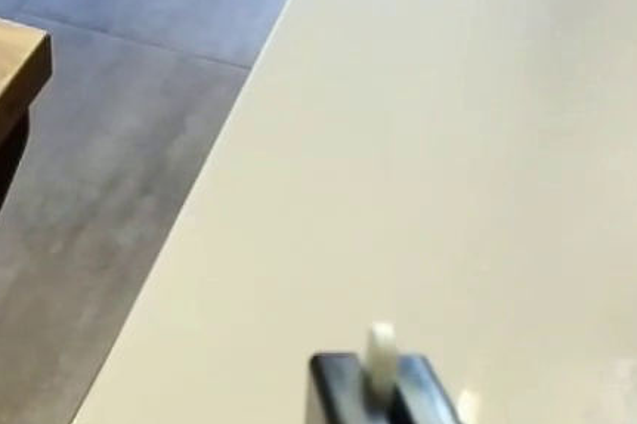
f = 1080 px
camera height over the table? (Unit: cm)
26 cm.
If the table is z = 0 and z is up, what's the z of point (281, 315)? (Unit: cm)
0 cm.
